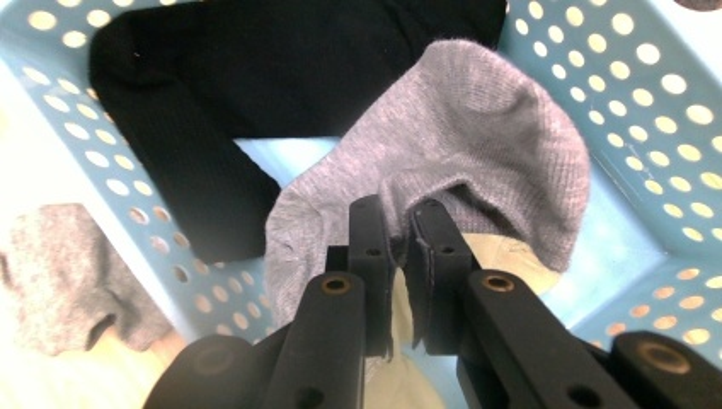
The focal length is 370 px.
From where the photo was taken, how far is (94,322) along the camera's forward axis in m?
0.218

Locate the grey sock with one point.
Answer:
(443, 162)

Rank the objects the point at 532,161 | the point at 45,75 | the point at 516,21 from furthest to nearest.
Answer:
the point at 516,21, the point at 45,75, the point at 532,161

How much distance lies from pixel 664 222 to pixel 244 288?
0.718 ft

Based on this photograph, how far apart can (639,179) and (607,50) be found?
72 mm

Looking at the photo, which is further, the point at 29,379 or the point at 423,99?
the point at 29,379

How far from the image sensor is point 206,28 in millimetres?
206

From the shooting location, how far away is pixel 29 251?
211 millimetres

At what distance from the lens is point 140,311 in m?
0.216

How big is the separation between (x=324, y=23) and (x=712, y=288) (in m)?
0.232

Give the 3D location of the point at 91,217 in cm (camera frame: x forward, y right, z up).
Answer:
(20.8, -15.3, -0.7)

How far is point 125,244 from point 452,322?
0.402 ft

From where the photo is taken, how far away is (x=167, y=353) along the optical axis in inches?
8.76

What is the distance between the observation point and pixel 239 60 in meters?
0.211

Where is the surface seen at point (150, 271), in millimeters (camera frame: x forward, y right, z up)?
(137, -78, -25)

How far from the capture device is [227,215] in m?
0.192

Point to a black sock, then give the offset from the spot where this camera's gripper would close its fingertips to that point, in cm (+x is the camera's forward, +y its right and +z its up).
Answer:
(212, 103), offset (9.8, -9.3, 6.4)

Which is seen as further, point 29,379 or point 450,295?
point 29,379

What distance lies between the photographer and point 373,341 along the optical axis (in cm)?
8.1

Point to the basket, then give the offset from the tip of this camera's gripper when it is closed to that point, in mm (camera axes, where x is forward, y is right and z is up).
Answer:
[615, 120], offset (64, 113, 47)
